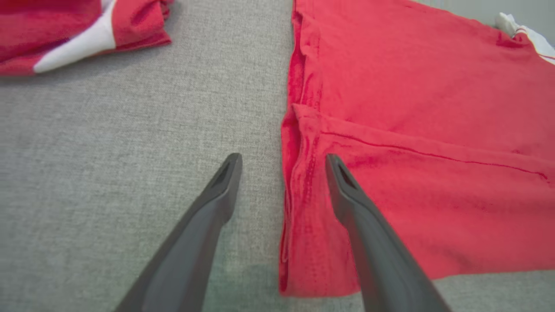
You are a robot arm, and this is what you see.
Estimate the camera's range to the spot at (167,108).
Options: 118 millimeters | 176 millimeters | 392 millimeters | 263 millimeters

118 millimeters

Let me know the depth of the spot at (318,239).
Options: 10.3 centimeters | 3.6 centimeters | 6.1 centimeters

10.3 centimeters

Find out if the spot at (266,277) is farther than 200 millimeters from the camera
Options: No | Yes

No

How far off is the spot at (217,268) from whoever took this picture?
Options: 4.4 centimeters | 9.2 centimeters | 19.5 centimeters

9.2 centimeters

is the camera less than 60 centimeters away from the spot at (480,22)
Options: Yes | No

Yes

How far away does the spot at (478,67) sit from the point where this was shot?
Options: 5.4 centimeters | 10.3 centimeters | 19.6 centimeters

19.6 centimeters

